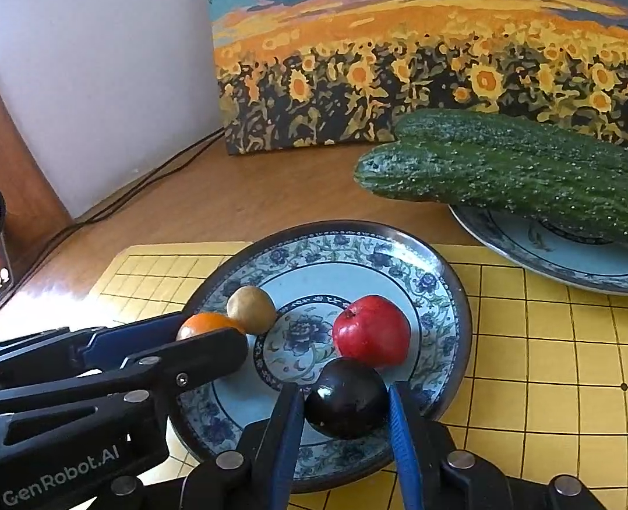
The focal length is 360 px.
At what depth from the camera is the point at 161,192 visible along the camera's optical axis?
1.296 ft

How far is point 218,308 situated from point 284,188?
14.1 cm

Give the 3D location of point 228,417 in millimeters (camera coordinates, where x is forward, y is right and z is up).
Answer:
(144, -40, -71)

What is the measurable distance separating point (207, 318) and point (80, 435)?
0.320 feet

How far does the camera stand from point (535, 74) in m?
0.223

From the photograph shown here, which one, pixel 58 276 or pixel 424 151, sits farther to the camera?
pixel 58 276

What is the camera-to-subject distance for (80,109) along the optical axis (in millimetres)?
388

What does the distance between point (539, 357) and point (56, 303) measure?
401mm

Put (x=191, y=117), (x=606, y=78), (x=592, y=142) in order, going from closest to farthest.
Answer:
(x=592, y=142) < (x=606, y=78) < (x=191, y=117)

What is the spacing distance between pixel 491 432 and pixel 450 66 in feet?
0.893

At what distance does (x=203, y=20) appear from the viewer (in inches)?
14.97

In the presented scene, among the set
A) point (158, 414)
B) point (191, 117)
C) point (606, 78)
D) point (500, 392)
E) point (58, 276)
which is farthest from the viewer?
point (191, 117)

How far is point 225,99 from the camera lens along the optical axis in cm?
36.5

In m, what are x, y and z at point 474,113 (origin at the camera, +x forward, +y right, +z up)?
(0.192, 0.095, 0.090)

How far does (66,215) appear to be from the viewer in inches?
17.77

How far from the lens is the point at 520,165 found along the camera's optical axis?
14.4cm

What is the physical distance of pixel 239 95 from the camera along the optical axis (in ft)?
1.166

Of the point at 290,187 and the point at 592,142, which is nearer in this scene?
the point at 592,142

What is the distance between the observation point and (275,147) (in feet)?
1.186

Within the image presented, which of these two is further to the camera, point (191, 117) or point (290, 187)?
point (191, 117)

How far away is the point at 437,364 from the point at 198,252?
191 millimetres

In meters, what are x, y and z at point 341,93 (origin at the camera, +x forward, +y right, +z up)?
(0.308, 0.023, 0.151)

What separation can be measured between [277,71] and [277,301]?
251 mm
